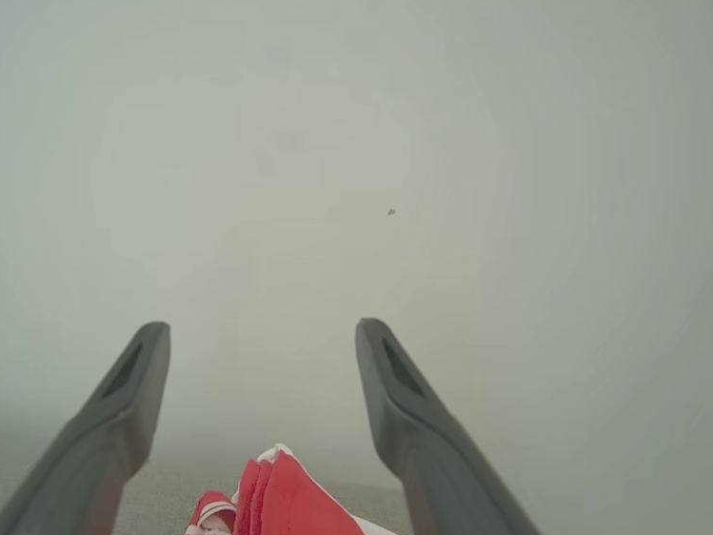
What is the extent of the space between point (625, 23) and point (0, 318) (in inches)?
23.25

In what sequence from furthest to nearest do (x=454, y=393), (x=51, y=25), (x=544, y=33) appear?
(x=454, y=393) > (x=544, y=33) > (x=51, y=25)

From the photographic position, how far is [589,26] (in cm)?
41.2

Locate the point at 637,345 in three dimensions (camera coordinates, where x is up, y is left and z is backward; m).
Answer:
(-0.080, -0.281, -0.512)

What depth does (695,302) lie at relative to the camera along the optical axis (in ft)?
1.663

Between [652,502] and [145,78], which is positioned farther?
[652,502]

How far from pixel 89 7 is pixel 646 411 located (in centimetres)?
65.4

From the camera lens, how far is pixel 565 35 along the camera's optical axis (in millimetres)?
411

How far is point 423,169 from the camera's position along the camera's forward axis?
0.422 m

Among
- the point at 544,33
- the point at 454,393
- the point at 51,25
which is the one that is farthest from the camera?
the point at 454,393

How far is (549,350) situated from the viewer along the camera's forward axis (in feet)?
1.636

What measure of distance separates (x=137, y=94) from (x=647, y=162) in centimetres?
43.2

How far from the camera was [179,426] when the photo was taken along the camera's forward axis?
45.8 cm

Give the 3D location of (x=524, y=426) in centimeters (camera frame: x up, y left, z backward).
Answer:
(-17.3, -18.2, -52.4)

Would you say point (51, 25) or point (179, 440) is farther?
point (179, 440)

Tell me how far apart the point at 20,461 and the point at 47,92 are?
0.286 m

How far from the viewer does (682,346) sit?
1.708 ft

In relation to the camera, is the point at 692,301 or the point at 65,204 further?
the point at 692,301

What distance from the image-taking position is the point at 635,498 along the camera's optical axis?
22.93 inches

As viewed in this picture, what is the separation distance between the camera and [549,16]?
1.327 ft

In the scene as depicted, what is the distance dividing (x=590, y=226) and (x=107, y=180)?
1.403 ft

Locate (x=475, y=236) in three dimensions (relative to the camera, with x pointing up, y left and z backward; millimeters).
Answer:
(26, -104, -448)

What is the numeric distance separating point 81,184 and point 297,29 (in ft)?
0.702
